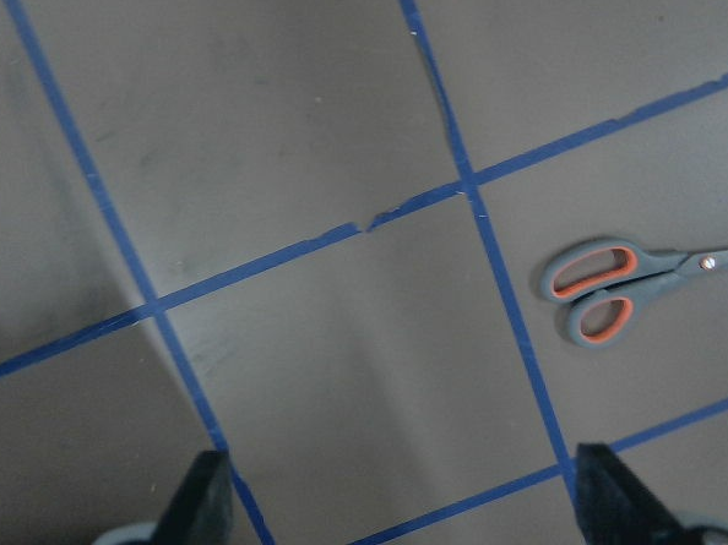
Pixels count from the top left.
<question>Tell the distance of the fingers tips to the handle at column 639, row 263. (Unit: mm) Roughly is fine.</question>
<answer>322 millimeters</answer>
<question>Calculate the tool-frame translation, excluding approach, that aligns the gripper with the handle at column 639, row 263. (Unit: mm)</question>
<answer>191 millimeters right, 24 millimeters up</answer>
